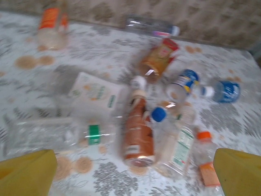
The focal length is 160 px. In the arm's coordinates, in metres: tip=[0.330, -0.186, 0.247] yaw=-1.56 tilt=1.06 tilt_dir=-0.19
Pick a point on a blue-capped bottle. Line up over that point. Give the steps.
Blue-capped bottle: at (175, 143)
Going straight down, the gripper lands at: (92, 185)
Offset right in the image ≈ 0.141 m
Offset up in the image ≈ 0.069 m
Image right, in the arm's axes = (cos(yaw), sin(yaw)) = (cos(-1.56), sin(-1.56)) = (0.011, -1.000)
Image up, in the arm's axes = (-sin(yaw), cos(yaw)) = (1.000, 0.011)
Move = offset right × image right + offset up × image up = 0.141 × (0.011, -1.000) + 0.069 × (1.000, 0.011) = (0.071, -0.140) m
Target = tip + move = (0.330, -0.186) + (0.071, -0.140) = (0.401, -0.326) m
Distance to move = √(0.071² + (-0.140)²) = 0.157 m
Already lined up (within 0.02 m)? 0.157 ≥ 0.02, so no
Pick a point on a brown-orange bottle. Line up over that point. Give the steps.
Brown-orange bottle: at (138, 134)
Going straight down, the gripper lands at: (92, 185)
Offset right in the image ≈ 0.066 m
Offset up in the image ≈ 0.077 m
Image right, in the arm's axes = (cos(yaw), sin(yaw)) = (cos(-1.56), sin(-1.56)) = (0.011, -1.000)
Image up, in the arm's axes = (-sin(yaw), cos(yaw)) = (1.000, 0.011)
Move = offset right × image right + offset up × image up = 0.066 × (0.011, -1.000) + 0.077 × (1.000, 0.011) = (0.078, -0.065) m
Target = tip + move = (0.330, -0.186) + (0.078, -0.065) = (0.408, -0.251) m
Distance to move = √(0.078² + (-0.065)²) = 0.102 m
Already lined up (within 0.02 m)? 0.102 ≥ 0.02, so no
